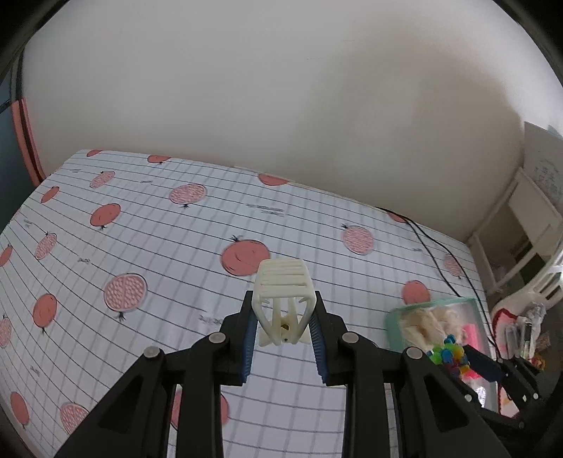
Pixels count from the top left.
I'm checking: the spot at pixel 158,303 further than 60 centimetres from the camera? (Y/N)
N
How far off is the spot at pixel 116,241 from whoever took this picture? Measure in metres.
approx. 0.281 metres
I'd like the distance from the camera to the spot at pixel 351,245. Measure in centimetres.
approx. 35.8 centimetres
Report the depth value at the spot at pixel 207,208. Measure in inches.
approx. 14.1 inches
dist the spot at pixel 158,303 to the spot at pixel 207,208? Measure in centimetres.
approx. 18.4 centimetres
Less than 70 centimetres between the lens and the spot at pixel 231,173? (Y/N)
Y
